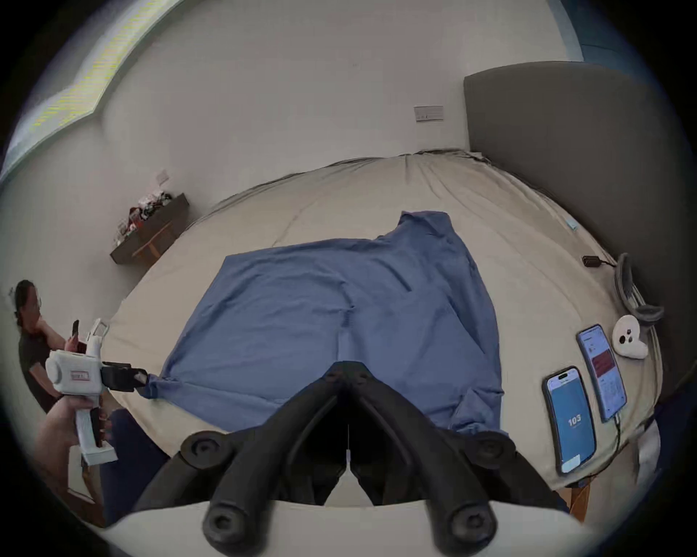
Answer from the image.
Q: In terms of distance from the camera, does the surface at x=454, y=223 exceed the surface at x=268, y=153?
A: no
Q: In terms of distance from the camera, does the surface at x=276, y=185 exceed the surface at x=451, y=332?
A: yes
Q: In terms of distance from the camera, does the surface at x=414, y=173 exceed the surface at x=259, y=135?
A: no
